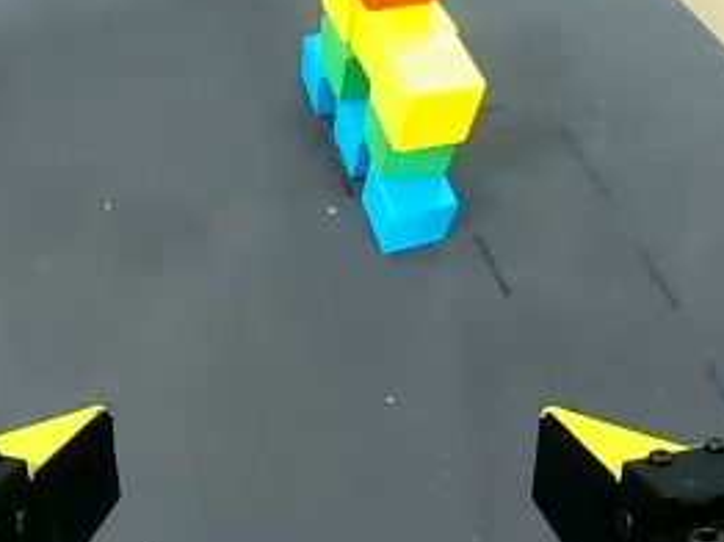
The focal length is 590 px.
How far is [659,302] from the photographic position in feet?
0.856

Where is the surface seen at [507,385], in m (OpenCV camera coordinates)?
(0.060, 0.048, 0.235)

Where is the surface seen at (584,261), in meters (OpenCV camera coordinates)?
(0.107, -0.003, 0.267)

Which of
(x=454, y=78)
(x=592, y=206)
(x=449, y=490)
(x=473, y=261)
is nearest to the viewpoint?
(x=454, y=78)

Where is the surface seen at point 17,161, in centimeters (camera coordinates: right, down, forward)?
(-17.5, -5.2, 25.7)

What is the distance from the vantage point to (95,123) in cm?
27.3

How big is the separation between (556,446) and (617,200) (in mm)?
225

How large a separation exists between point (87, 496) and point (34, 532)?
20mm

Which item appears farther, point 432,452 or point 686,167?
point 686,167

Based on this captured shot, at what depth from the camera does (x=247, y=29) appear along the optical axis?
1.037 ft

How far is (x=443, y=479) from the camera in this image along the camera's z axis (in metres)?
0.214

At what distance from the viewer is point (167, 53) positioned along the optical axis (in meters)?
0.301

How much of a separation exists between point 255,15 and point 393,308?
0.201 metres

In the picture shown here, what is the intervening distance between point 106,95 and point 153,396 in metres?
0.168

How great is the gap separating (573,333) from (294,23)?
9.15 inches

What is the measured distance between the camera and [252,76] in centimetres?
29.9

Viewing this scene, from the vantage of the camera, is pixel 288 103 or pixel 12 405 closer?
pixel 12 405

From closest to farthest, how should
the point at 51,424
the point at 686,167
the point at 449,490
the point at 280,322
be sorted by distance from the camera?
1. the point at 51,424
2. the point at 449,490
3. the point at 280,322
4. the point at 686,167

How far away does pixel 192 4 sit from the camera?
323mm

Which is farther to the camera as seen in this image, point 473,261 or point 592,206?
point 592,206

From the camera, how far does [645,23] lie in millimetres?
370

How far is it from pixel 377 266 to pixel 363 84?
8.0 centimetres

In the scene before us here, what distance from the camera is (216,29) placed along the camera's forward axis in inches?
12.37
